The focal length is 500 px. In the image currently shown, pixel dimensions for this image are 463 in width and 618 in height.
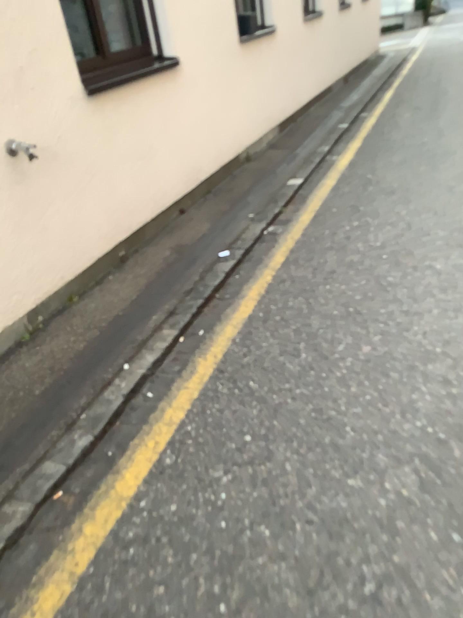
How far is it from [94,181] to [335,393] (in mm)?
1893

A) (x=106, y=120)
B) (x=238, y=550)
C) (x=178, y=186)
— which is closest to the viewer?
(x=238, y=550)

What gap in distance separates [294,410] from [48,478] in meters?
0.90

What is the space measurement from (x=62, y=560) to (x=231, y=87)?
4.39 meters

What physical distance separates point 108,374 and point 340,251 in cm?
162

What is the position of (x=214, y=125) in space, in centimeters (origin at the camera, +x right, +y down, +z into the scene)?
(-14, -158, 451)

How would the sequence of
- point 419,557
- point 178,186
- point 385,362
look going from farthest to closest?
point 178,186, point 385,362, point 419,557

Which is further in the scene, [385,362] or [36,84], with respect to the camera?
[36,84]

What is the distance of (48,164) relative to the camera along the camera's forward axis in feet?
8.50

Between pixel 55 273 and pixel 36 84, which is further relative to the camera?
pixel 55 273

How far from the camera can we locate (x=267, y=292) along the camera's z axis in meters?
2.77

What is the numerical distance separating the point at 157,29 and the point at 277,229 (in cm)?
166

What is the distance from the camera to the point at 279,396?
199 centimetres

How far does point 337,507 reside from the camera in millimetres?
1488

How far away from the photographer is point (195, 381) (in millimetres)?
2162

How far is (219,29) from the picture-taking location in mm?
4480

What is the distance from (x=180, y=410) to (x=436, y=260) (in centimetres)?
168

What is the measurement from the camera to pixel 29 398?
2125 mm

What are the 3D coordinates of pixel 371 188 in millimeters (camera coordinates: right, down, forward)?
(1142, -922, 4082)

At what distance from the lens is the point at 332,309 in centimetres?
250

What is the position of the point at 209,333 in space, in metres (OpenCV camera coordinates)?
(-0.10, 0.15, 2.49)

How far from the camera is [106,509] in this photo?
1.61 metres
